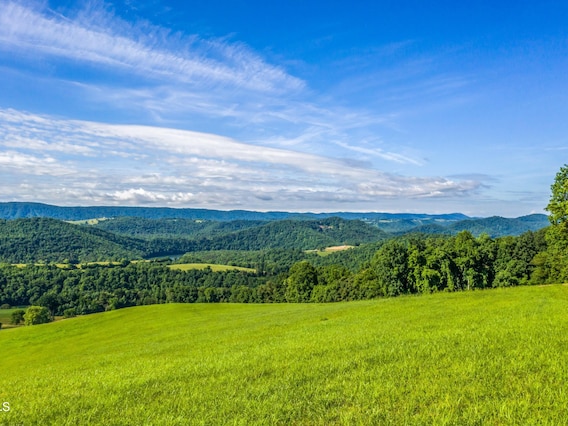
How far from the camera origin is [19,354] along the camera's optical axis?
140 ft

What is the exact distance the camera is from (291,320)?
3369cm

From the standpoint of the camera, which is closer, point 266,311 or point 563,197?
point 563,197

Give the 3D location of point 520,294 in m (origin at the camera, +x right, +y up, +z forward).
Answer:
(18.77, -6.51, 30.34)

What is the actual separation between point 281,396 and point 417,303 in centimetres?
2488

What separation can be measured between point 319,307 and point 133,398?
41079mm

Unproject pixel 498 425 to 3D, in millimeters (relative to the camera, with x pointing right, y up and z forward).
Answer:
(4144, -4122, 7369)

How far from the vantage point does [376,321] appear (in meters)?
23.6

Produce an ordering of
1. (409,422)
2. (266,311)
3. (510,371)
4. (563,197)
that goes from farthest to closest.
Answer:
1. (266,311)
2. (563,197)
3. (510,371)
4. (409,422)

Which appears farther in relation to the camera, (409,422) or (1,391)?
(1,391)

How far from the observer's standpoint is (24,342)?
49.9 meters

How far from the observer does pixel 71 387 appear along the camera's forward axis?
40.0 ft

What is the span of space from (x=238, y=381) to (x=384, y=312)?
64.3ft

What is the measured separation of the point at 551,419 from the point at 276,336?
608 inches

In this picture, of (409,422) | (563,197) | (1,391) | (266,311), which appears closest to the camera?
(409,422)

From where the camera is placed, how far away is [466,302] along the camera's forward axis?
2877 centimetres

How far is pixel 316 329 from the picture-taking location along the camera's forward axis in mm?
22978

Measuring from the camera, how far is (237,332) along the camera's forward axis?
92.5ft

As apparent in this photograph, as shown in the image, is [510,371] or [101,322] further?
[101,322]

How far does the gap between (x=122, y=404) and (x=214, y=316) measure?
4524cm

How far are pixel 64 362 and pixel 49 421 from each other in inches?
775

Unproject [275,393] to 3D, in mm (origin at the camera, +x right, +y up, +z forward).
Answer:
(-233, -4711, 9720)

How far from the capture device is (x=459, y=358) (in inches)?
466
